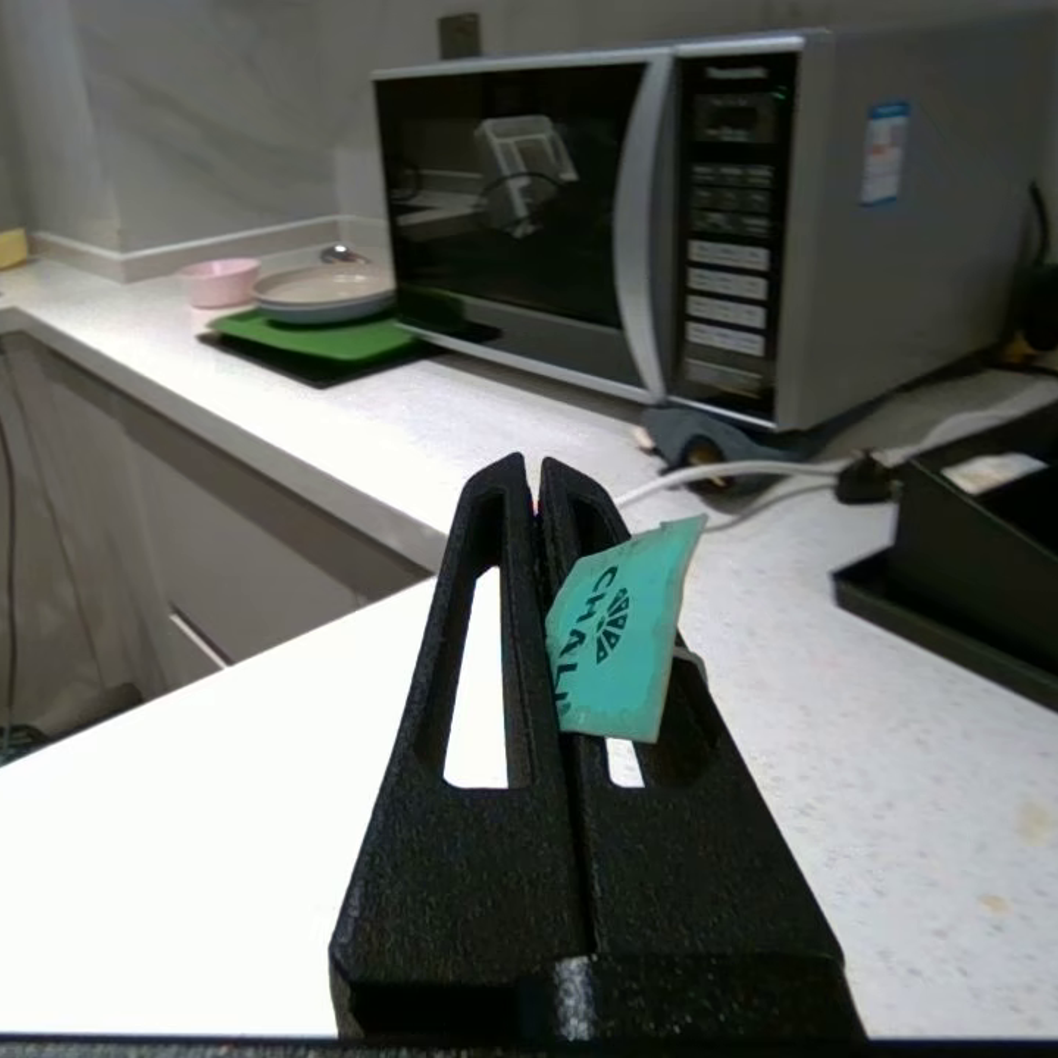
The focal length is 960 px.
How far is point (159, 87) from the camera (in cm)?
144.2
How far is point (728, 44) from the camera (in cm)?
61.1
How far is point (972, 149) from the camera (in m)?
0.717
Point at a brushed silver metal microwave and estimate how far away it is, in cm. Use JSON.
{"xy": [707, 218], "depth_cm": 66.5}
